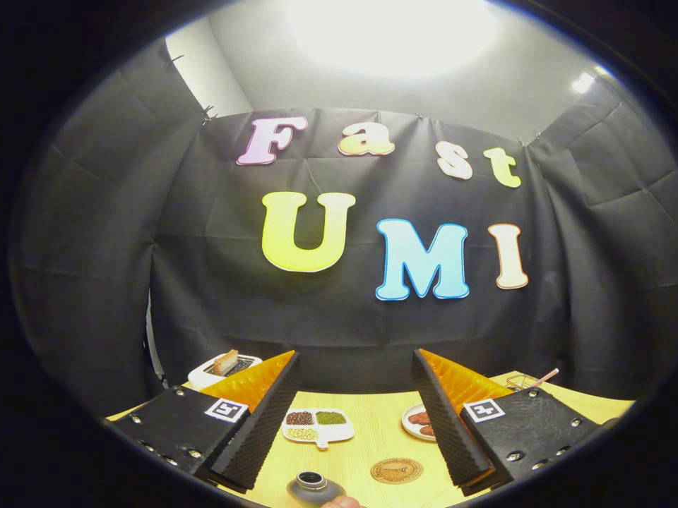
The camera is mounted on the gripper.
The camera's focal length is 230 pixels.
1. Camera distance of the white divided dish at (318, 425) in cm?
38.5
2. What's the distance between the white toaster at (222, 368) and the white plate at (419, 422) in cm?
44.7
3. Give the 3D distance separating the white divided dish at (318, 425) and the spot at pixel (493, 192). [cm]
111.2
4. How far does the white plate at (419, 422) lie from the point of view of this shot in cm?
35.0
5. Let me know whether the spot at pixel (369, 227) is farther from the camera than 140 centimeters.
No
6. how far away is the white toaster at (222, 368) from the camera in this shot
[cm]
39.1
